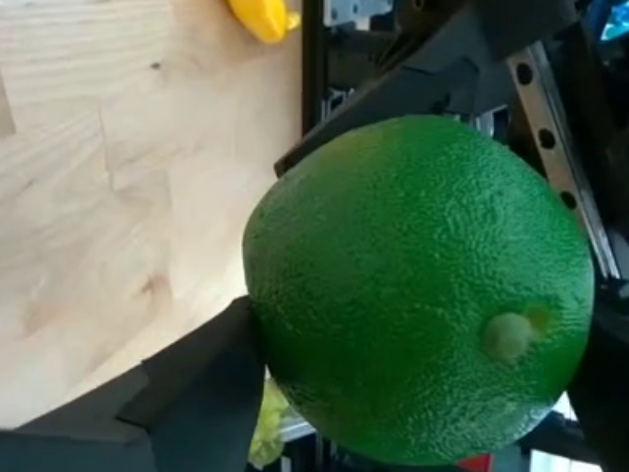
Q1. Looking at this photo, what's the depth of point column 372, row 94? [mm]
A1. I'd say 118mm.

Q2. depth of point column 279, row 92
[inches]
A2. I'd say 16.6in.

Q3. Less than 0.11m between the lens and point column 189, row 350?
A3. yes

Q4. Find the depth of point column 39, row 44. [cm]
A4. Looks like 22.4cm.

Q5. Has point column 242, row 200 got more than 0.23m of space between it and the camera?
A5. yes

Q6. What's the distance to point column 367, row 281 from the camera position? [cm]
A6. Approximately 7.9cm.

